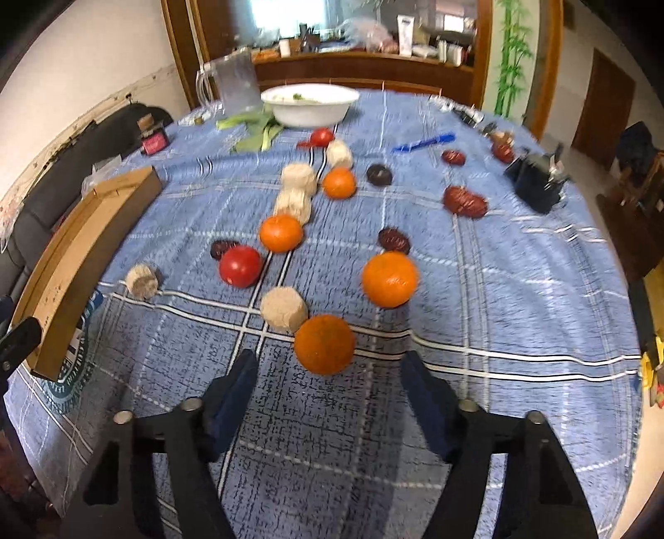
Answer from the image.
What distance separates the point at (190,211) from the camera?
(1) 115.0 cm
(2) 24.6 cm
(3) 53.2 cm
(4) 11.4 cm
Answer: 2
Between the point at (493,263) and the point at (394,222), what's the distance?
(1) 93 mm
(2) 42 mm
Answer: 1
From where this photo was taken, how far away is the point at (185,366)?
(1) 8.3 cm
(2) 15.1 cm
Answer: 2
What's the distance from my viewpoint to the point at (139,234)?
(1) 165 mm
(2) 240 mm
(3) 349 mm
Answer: 2
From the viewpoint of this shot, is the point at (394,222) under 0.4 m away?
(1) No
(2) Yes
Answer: 2
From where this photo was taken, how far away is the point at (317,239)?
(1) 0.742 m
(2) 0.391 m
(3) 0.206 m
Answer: 3
